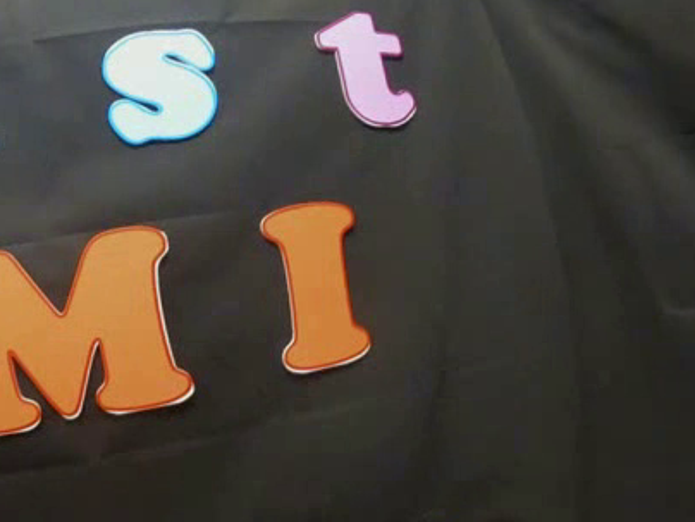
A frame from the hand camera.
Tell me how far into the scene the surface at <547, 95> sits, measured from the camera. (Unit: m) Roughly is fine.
about 1.15 m
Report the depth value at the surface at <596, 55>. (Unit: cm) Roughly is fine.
about 106 cm
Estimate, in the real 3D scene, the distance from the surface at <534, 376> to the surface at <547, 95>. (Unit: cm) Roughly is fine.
about 69 cm
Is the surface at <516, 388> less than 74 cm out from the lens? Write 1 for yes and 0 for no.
0
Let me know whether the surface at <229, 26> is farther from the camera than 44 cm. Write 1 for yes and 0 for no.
1
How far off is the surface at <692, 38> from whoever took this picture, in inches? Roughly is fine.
about 34 in
